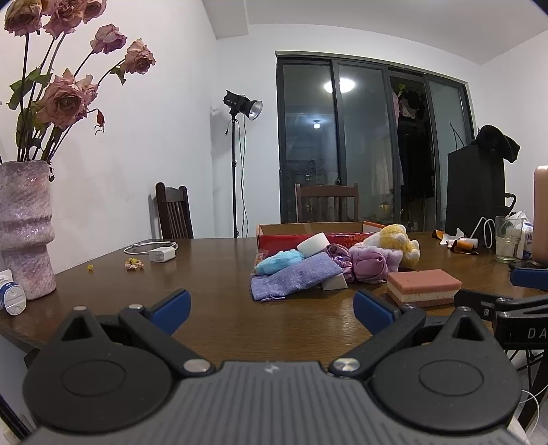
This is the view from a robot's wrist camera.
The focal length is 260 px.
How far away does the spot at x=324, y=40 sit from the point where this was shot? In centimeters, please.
It's 203.7 cm away.
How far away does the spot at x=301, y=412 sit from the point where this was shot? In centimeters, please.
It's about 4.1 cm away.
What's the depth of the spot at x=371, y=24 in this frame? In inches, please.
I'd estimate 74.1 in.
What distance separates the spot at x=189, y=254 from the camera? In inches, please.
It's roughly 26.8 in from the lens.
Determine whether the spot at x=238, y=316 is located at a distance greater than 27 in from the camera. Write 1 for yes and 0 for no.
0
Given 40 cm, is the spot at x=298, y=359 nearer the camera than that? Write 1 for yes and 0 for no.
1
